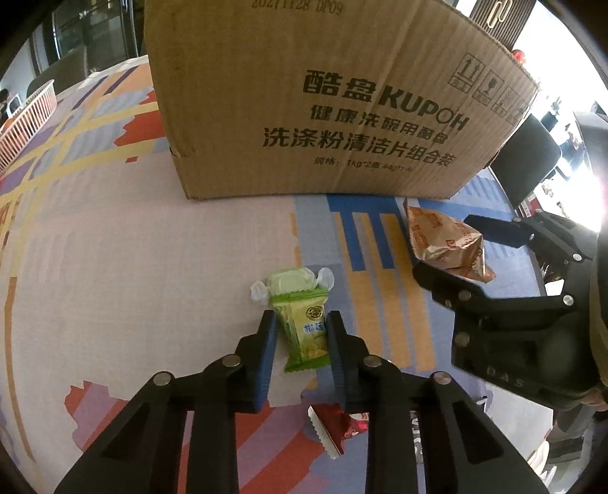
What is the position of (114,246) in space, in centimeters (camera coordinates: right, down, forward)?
(-13.2, -0.8, 12.6)

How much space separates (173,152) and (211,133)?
2.6 cm

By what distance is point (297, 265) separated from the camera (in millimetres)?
144

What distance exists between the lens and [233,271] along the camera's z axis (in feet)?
0.444

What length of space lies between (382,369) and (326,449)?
0.066 metres

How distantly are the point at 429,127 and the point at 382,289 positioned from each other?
107mm

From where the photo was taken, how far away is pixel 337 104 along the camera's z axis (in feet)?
0.302

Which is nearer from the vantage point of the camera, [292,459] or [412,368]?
[292,459]

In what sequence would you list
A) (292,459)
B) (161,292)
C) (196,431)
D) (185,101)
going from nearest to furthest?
(196,431)
(185,101)
(292,459)
(161,292)

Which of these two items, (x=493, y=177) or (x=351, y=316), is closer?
(x=351, y=316)

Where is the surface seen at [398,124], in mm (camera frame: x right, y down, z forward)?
(53, -73, 104)

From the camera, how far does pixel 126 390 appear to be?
94mm

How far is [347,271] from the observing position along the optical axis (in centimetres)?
14.7

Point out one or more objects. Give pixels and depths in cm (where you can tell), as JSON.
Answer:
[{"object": "green wrapped candy", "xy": [290, 283], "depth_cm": 12.8}, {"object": "green snack packet", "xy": [304, 333], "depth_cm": 11.6}, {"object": "large brown cardboard box", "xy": [323, 95], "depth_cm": 8.6}, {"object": "white basket", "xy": [26, 122]}, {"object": "red wrapped candy", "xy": [334, 425], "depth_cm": 9.6}]

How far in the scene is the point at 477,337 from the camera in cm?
7.6

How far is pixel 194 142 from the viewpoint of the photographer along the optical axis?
0.099 metres

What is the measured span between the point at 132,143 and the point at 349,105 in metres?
0.207

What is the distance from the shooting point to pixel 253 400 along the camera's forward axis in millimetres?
64
